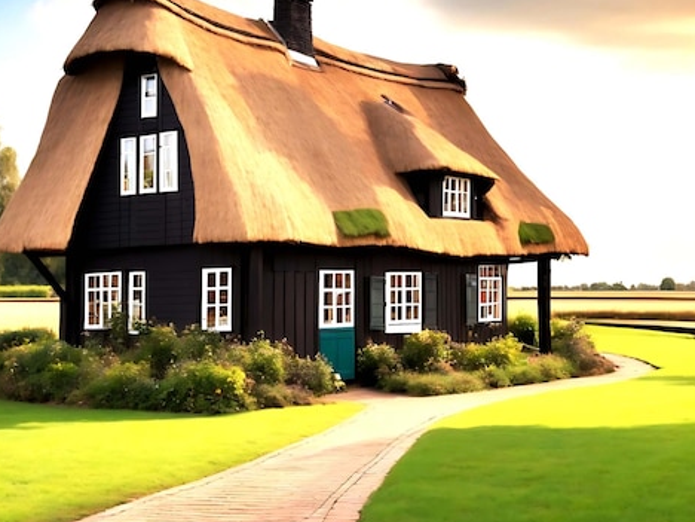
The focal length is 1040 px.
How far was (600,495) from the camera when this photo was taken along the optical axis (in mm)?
10798

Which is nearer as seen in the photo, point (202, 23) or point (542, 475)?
point (542, 475)

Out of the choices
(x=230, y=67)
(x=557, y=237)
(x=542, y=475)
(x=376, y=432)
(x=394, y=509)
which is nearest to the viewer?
(x=394, y=509)

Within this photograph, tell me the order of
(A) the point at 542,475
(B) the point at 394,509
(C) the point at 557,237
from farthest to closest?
1. (C) the point at 557,237
2. (A) the point at 542,475
3. (B) the point at 394,509

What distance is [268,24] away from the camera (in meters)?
30.2

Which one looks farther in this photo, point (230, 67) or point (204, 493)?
point (230, 67)

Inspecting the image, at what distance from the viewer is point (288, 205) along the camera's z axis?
76.6ft

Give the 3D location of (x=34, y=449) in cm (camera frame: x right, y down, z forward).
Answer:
(-427, 258, 1409)

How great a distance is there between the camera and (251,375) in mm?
21084

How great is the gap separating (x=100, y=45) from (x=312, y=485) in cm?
1631

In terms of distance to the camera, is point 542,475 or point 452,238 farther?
point 452,238

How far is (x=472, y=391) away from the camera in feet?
80.7

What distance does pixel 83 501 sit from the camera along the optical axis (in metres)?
10.9

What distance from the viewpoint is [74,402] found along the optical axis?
20.5m

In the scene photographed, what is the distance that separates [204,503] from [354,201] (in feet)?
51.0

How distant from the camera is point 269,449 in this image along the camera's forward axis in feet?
48.2

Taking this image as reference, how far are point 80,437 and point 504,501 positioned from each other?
738 centimetres

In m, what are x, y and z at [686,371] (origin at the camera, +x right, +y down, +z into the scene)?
(9.46, 3.06, 29.47)

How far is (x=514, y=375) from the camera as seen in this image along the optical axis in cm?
2678

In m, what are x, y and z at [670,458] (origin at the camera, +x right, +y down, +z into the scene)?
(4.00, 2.45, 13.13)

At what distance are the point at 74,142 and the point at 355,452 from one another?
1436 centimetres

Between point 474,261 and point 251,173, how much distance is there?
9.71 metres

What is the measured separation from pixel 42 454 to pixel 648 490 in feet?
25.1
